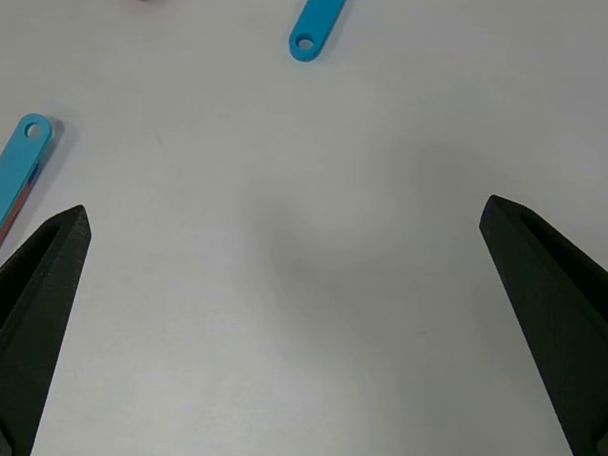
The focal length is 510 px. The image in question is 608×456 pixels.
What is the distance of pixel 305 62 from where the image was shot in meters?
0.283

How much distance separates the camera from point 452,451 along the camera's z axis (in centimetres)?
24.6

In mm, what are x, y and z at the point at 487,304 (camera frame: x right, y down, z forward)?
(87, 37, 259)

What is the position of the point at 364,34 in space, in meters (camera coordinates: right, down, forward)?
(0.032, -0.105, 0.286)

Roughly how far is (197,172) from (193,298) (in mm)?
67

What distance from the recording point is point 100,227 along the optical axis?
0.268 m

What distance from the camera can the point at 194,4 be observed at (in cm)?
29.1

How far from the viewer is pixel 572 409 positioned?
0.098 metres

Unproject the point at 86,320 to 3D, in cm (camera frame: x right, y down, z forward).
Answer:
(-11.5, 4.9, 25.9)

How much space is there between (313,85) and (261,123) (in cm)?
3.4

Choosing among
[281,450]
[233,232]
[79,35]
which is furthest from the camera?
[79,35]

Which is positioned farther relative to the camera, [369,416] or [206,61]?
[206,61]

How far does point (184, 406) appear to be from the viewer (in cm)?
25.0

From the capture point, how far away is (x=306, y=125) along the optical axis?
0.908 ft

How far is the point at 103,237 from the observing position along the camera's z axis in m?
0.267

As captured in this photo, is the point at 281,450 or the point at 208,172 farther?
the point at 208,172

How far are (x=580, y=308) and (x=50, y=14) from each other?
0.314 metres

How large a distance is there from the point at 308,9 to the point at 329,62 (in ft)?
0.100

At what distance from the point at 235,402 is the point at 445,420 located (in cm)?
10.0

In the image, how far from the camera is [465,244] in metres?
0.264

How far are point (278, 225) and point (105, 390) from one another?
12.3 cm

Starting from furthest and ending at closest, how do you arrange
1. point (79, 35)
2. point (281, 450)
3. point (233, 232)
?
point (79, 35), point (233, 232), point (281, 450)

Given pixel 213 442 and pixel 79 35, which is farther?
pixel 79 35
